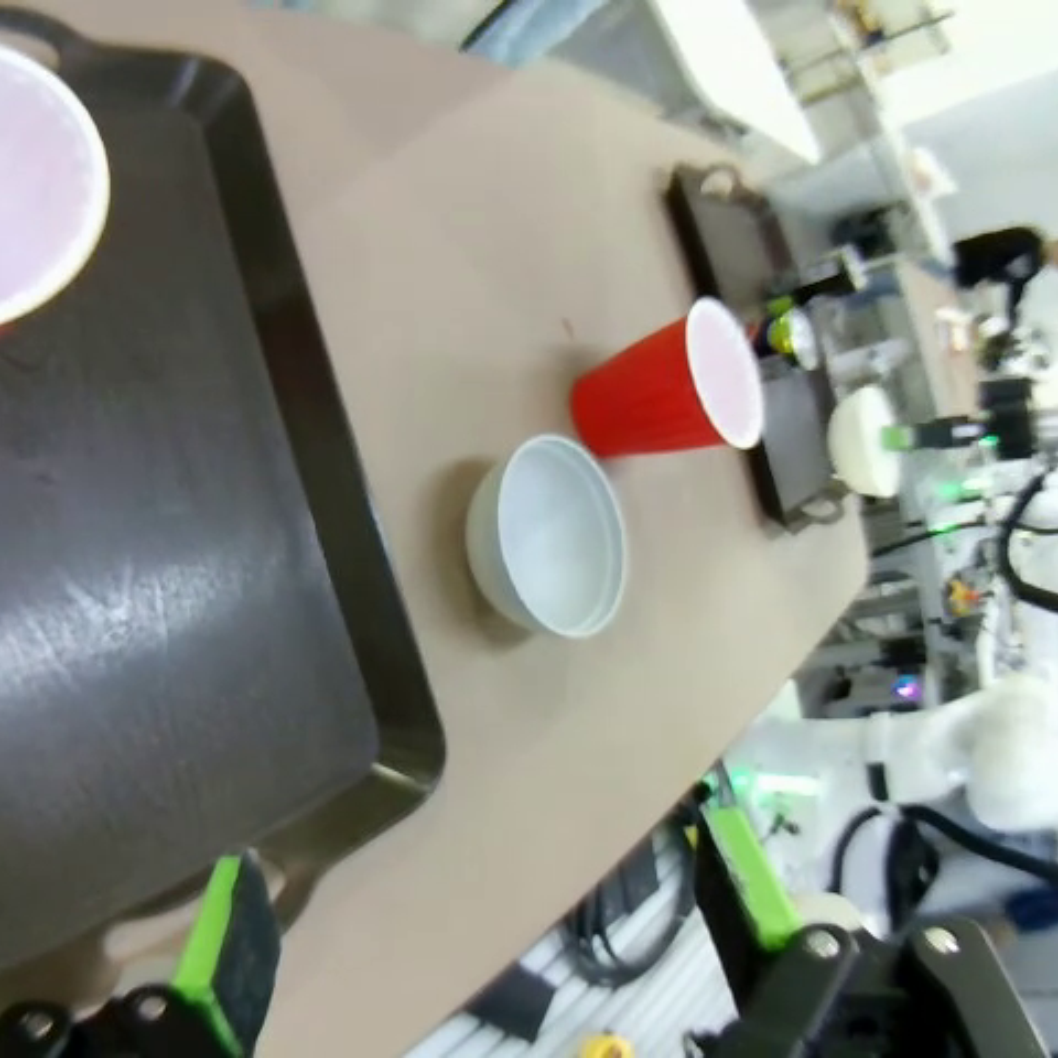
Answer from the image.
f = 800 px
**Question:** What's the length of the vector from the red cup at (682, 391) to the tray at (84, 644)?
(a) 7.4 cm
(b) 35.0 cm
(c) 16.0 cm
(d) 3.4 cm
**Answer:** (b) 35.0 cm

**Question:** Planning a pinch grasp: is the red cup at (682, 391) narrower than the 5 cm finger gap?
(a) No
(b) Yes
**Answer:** (a) No

